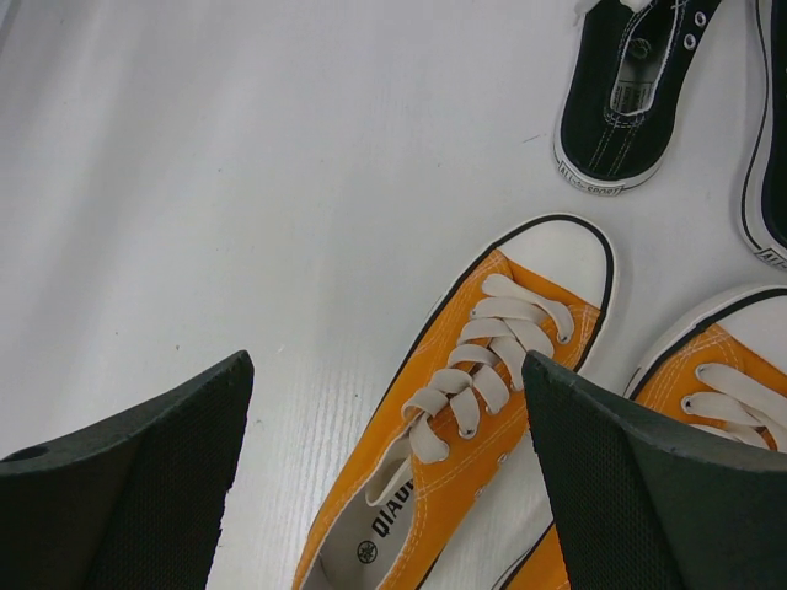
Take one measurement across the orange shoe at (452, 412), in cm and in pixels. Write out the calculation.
Real span ≈ 7.0 cm
Opposite edges: (398, 372), (506, 453)
Span in pixels = √((506 − 398)² + (453 − 372)²) = 135 px
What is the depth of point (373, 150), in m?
0.34
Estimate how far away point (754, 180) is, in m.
0.26
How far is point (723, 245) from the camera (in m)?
0.27
